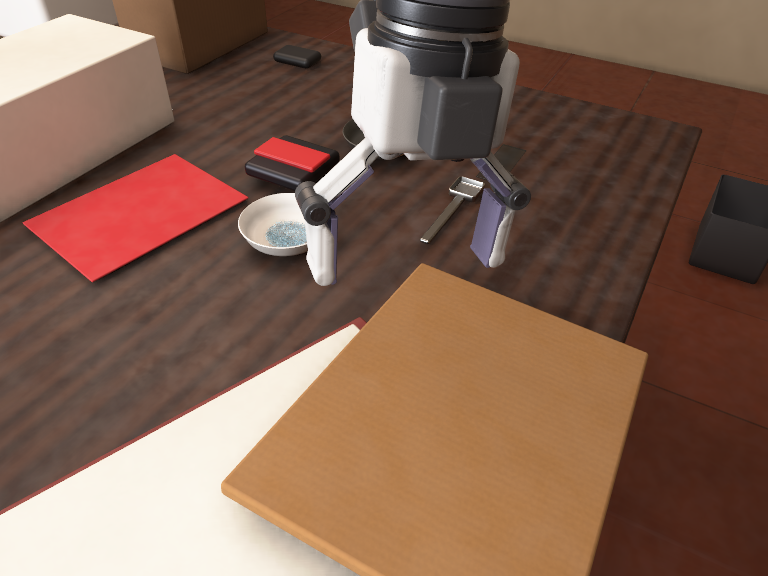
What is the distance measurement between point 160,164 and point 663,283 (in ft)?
5.47

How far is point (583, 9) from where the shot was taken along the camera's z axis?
3386 mm

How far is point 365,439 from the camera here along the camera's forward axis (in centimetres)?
65.6

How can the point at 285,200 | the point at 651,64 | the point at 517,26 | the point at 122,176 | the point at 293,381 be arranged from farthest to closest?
the point at 517,26 → the point at 651,64 → the point at 122,176 → the point at 285,200 → the point at 293,381

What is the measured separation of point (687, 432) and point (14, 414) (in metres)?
1.57

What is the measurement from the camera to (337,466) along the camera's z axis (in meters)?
0.62

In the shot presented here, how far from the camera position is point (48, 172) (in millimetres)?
1089

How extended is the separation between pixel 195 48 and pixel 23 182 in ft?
1.97

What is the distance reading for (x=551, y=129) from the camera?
1310 millimetres

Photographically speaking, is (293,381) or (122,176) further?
(122,176)

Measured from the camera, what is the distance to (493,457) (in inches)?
25.89

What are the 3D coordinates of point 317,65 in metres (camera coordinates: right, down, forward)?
(-0.165, -0.551, 1.537)

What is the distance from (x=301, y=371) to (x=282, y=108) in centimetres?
78.8

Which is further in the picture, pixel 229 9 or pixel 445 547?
pixel 229 9

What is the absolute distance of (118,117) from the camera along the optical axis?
118.1cm

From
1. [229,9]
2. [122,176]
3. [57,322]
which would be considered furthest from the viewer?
[229,9]

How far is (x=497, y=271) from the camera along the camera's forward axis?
3.180 feet

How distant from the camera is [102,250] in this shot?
0.98 m

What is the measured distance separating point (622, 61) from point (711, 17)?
0.47 metres

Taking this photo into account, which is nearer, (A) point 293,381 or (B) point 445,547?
(B) point 445,547

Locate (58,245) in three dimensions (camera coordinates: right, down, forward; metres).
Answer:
(-0.517, -0.068, 0.987)

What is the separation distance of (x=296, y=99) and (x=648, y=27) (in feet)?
8.67

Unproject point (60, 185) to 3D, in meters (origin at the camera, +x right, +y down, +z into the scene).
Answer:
(-0.583, -0.185, 1.120)
